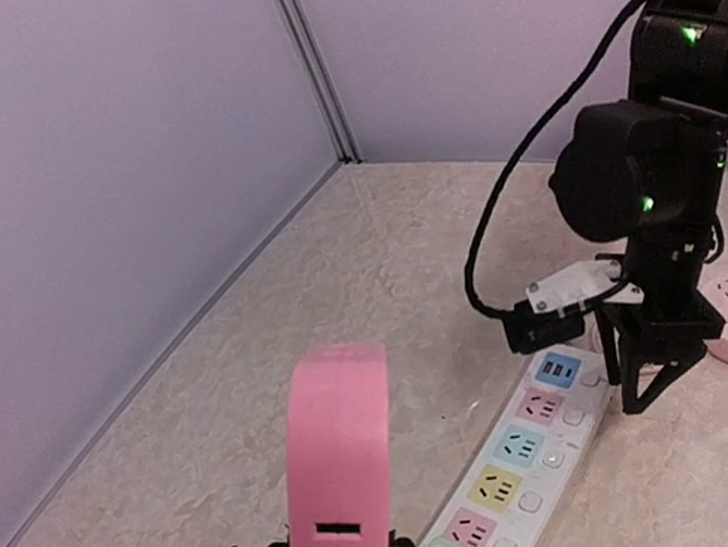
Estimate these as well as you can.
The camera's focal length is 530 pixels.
distance from camera to the surface at (105,78) (centimeters)?
60.9cm
The surface at (93,5) is how far from the camera (centimeters)?
57.5cm
I'd like to know the distance between the surface at (105,78) and the surface at (447,311). In centimeters, please.
52.8cm
depth from camera for the surface at (447,311)
In centimeters, please.
59.0cm
Quick one: the surface at (528,87) nearer the lens than the surface at (624,120)? Answer yes or no.
No
how about the surface at (366,293), is it farther than 150cm from the camera
Answer yes or no.
No
how far the surface at (624,120) from the surface at (366,293)
In centimeters, please.
45.5cm
